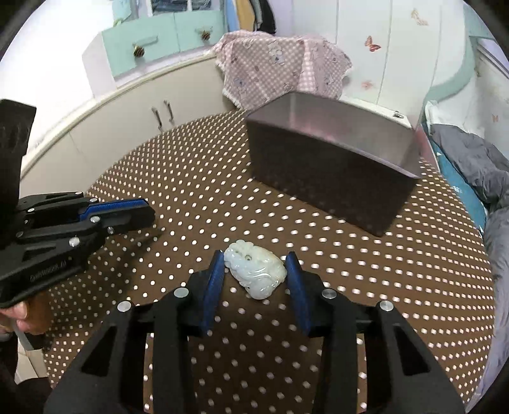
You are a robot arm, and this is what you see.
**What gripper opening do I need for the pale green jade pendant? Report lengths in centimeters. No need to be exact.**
3 cm

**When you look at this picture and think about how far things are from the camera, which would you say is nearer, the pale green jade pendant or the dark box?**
the pale green jade pendant

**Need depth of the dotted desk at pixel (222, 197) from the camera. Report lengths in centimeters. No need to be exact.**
18 cm

